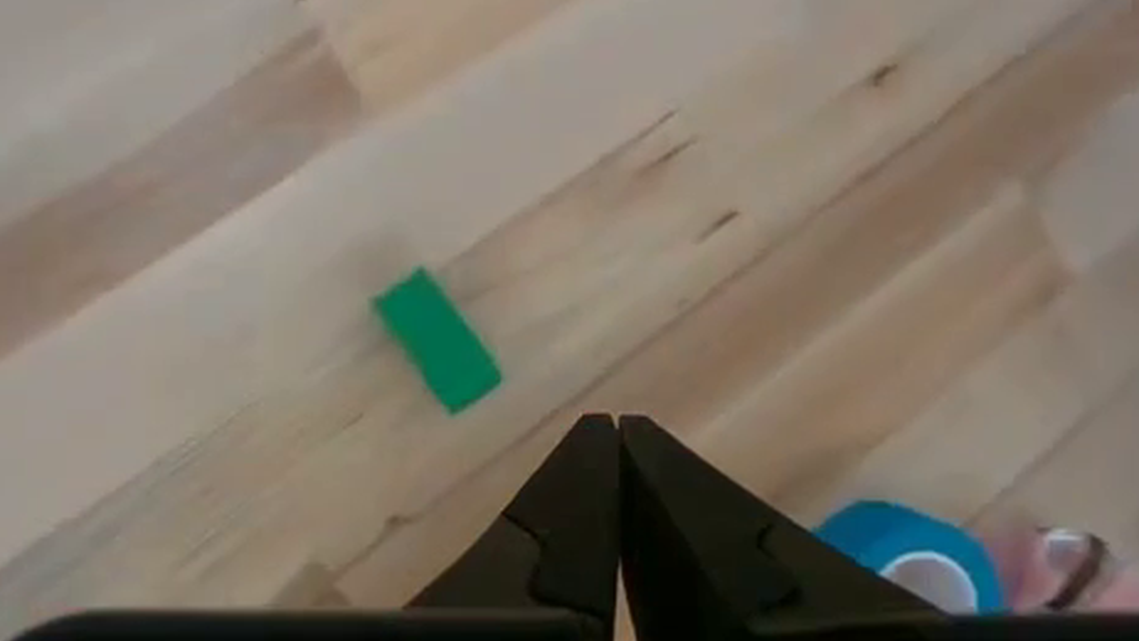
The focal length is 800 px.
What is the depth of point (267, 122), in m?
0.217
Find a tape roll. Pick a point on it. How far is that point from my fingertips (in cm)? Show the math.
Where the fingertips would meet: at (619, 448), depth ≈ 11.0 cm
Tape roll: at (910, 546), depth ≈ 24.5 cm
Forward = object depth - fingertip depth = 24.5 - 11.0 = 13.5 cm
Right of the fingertips ≈ 10.3 cm
Down from the fingertips ≈ 5.4 cm
Straight-line distance = sqrt(forward^2 + right^2 + down^2) = sqrt(13.5^2 + 10.3^2 + 5.4^2) = 17.8 cm
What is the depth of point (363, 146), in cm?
22.3
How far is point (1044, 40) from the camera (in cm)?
27.9
